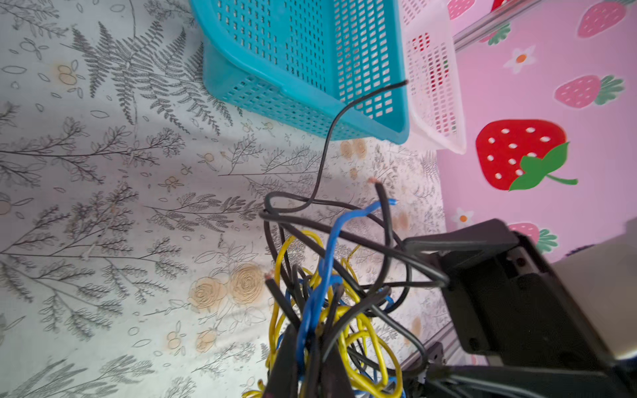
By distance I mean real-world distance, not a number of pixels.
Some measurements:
[request] How far is pixel <323, 374> away from pixel <379, 165>?
[reply] 40.8 cm.
[request] What is the distance between the camera and pixel <379, 165>?
[reply] 43.3 cm.
[request] What's the depth of pixel <462, 305> in this frame?
[reply] 16.9 cm.
[request] What's the camera's distance to pixel <125, 325>?
[reply] 16.8 cm.
[request] Which one is farther, camera-wise: pixel <147, 151> or pixel <323, 374>?
[reply] Pixel <147, 151>.
